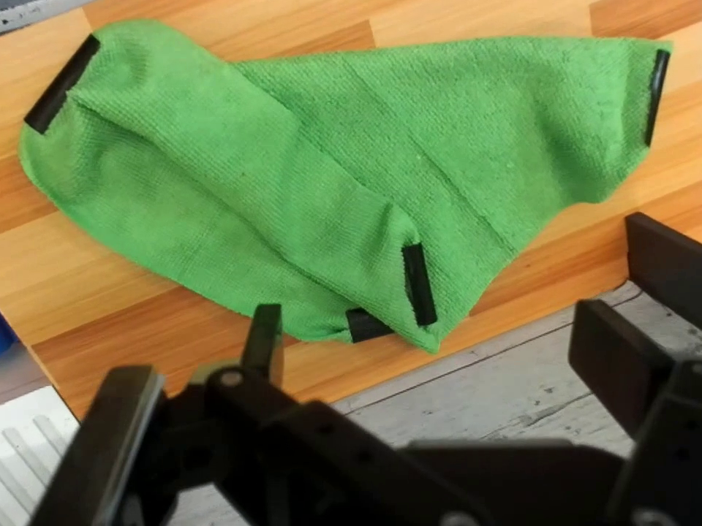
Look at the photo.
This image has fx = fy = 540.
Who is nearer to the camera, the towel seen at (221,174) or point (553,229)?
the towel seen at (221,174)
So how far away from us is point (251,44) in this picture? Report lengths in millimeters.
around 244 mm
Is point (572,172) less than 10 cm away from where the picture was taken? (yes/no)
no
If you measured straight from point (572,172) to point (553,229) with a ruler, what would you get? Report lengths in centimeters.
around 4 cm
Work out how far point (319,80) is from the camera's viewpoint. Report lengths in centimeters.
around 25 cm
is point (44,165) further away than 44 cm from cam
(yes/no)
no
